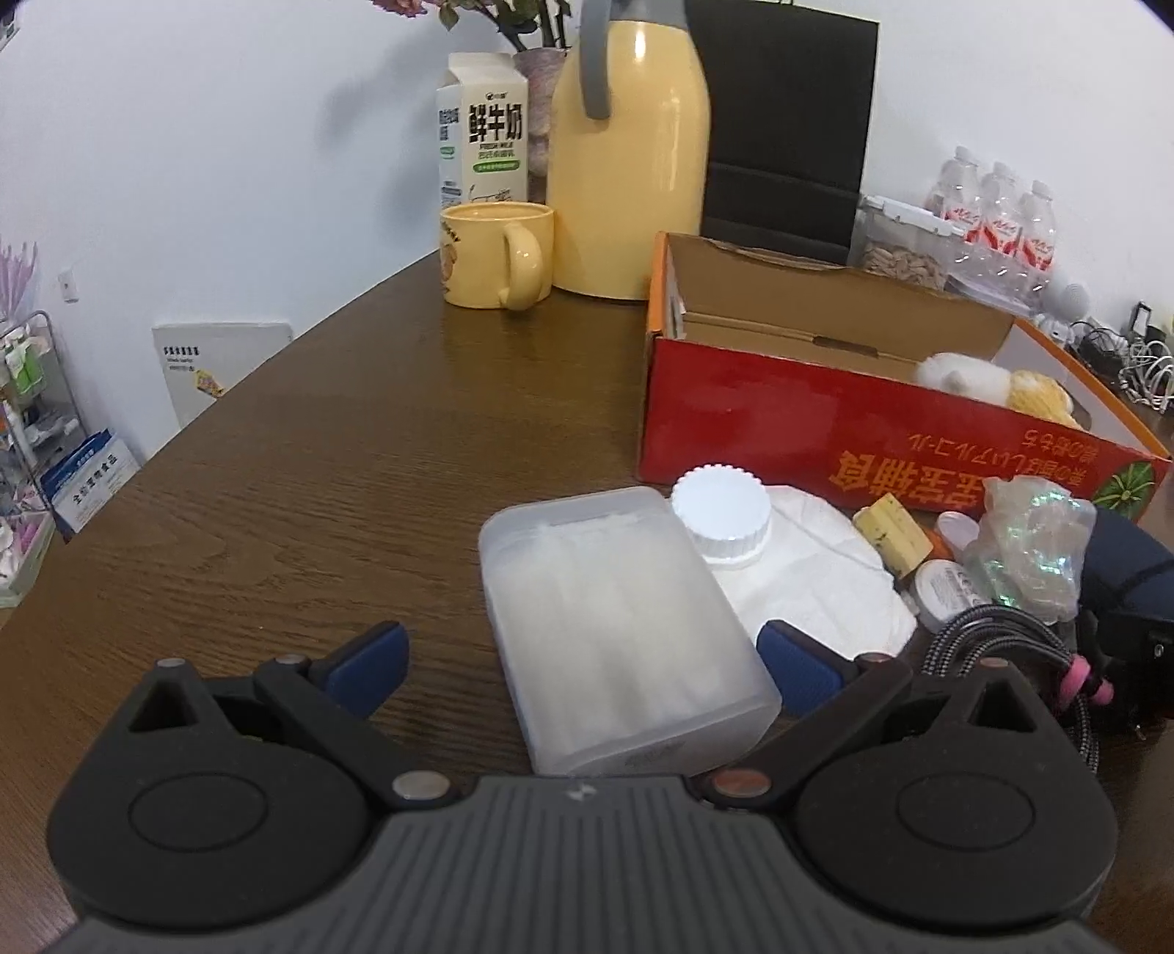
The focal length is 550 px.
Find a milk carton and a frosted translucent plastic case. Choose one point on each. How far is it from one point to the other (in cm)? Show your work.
Milk carton: pixel (483, 140), depth ~ 44.4 cm
Frosted translucent plastic case: pixel (624, 632), depth ~ 13.4 cm
Offset across the image ~ 38.7 cm
Depth offset = 44.4 - 13.4 = 31.0 cm
Total distance = sqrt(offset across the image**2 + depth offset**2) = sqrt(38.7**2 + 31.0**2) = 49.6 cm
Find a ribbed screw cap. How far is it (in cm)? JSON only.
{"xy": [723, 514], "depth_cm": 18.8}
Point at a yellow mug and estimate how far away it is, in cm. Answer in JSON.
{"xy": [494, 254], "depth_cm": 38.5}
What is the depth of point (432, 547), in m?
0.208
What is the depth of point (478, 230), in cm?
37.6
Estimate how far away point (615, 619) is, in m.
0.136
